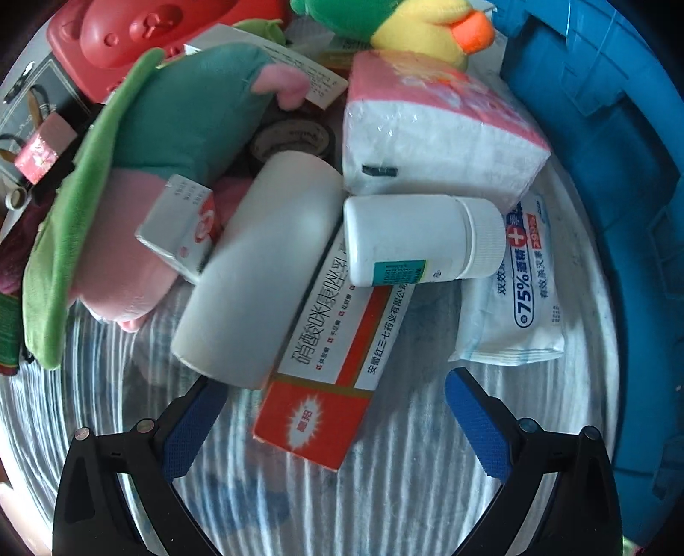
[request] 40 millimetres: is the spot at pixel (435,95) farther than that from the camera? Write 1 for yes and 0 for no.
[reply] 1
[request] Estimate how far from the lens the spot at pixel (179,444) is. I need it in millimeters. Digits only.
[reply] 64
[request] Checking: how far is the spot at pixel (393,439) from my camera right now? I need it in millimeters. Digits only.
[reply] 113
[request] How far into the scene is the spot at pixel (455,198), counting from the camera? I need it in millimeters. Digits only.
[reply] 91
